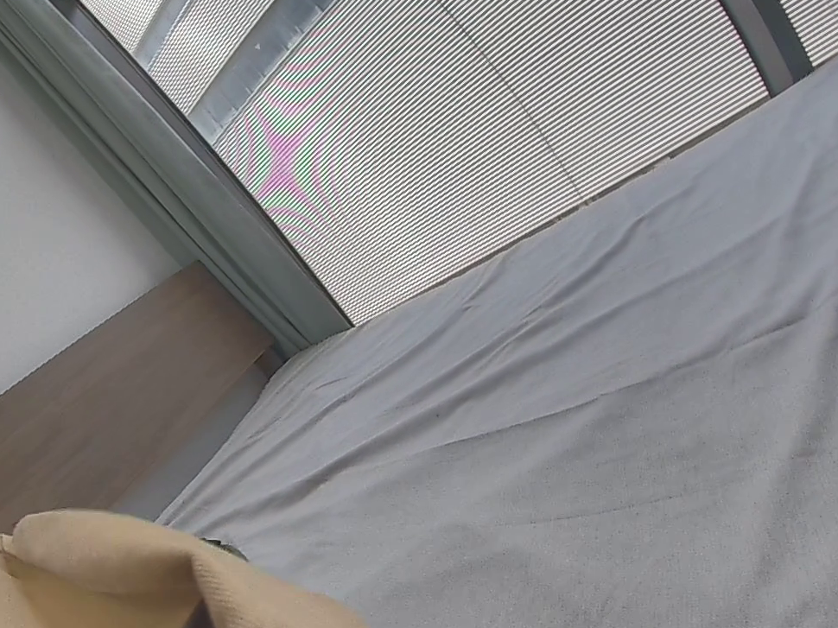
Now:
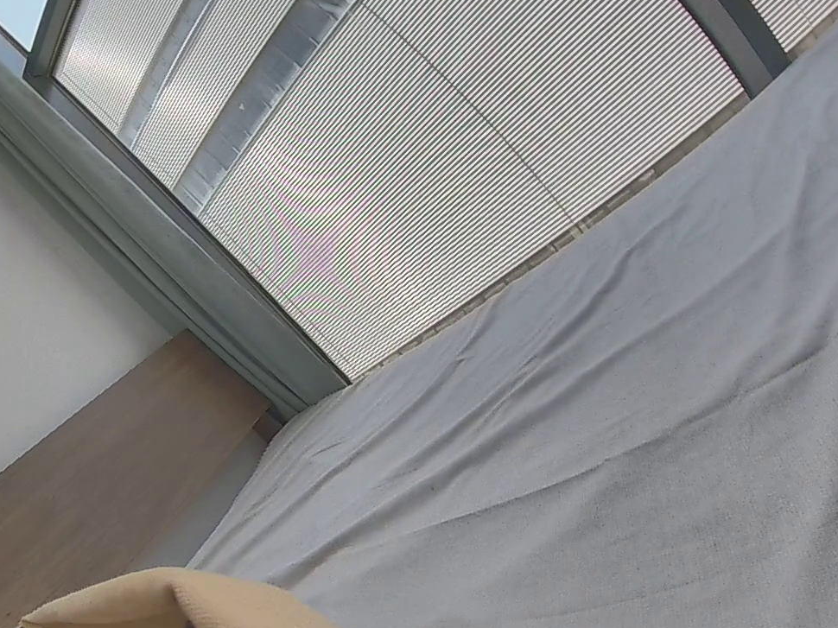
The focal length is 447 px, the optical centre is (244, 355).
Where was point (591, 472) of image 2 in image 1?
[588, 404]
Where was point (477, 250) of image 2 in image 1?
[491, 208]
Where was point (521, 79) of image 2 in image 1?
[552, 47]
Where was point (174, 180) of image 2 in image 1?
[187, 113]
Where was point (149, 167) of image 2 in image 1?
[169, 97]
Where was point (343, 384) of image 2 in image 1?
[347, 326]
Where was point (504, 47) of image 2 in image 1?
[539, 14]
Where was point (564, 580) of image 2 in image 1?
[560, 492]
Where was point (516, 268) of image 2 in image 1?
[526, 229]
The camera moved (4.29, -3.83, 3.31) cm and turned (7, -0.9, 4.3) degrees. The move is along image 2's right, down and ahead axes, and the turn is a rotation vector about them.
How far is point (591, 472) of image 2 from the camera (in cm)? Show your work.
Same point in image 1: (588, 404)
Lens distortion: too large to triangulate
Depth by eye ~ 34.3 cm
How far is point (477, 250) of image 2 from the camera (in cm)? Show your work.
Same point in image 1: (491, 208)
Lens distortion: too large to triangulate
Depth by eye ~ 106.0 cm
